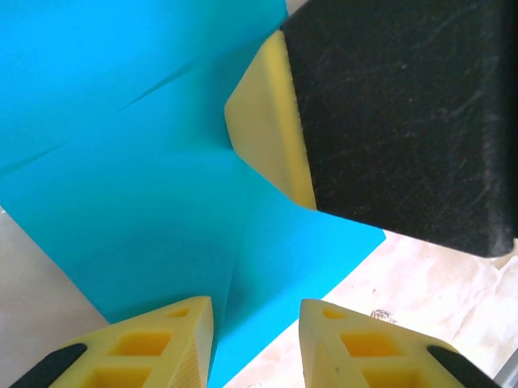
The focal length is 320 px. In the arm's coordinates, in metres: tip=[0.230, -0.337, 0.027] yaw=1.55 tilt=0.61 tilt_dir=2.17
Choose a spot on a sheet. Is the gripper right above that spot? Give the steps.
Sheet: at (137, 170)
Spot straight below the gripper: (236, 296)
Error right in the image ≈ -0.030 m
Error up in the image ≈ 0.041 m
Image right, in the arm's axes = (cos(yaw), sin(yaw)) = (cos(1.55), sin(1.55)) = (0.021, 1.000)
Image up, in the arm's axes = (-sin(yaw), cos(yaw)) = (-1.000, 0.021)
Move = error right × image right + error up × image up = -0.030 × (0.021, 1.000) + 0.041 × (-1.000, 0.021) = (-0.042, -0.029) m
New position = tip + move = (0.230, -0.337) + (-0.042, -0.029) = (0.188, -0.366) m
Distance to move = √((-0.042)² + (-0.029)²) = 0.051 m
Lined up (within 0.02 m)? 0.051 ≥ 0.02, so no
